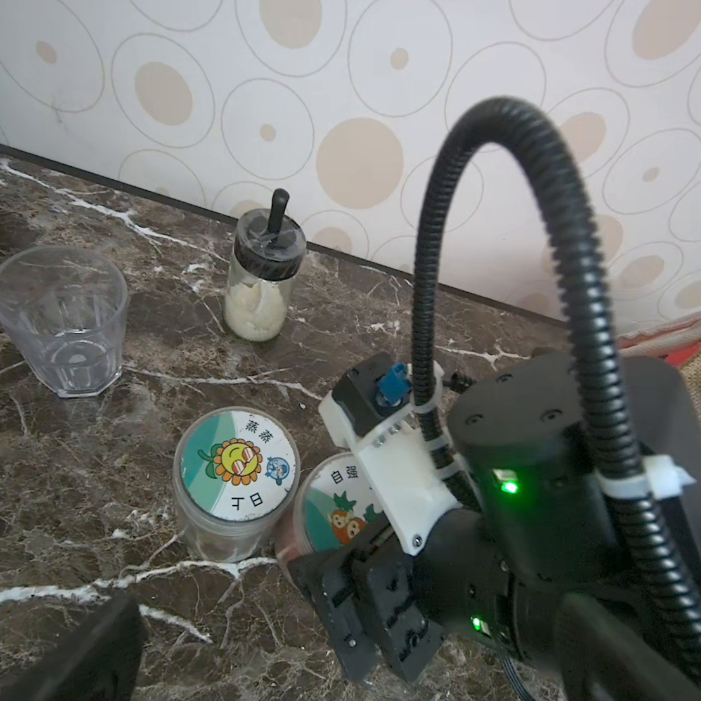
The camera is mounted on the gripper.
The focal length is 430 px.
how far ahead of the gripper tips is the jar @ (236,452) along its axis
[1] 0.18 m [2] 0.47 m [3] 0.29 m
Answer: [1] 0.18 m
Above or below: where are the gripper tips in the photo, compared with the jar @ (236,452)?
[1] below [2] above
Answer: [1] below
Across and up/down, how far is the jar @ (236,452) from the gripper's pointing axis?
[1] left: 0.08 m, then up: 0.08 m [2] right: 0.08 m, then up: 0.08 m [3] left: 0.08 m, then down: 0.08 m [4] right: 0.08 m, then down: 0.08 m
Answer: [3] left: 0.08 m, then down: 0.08 m
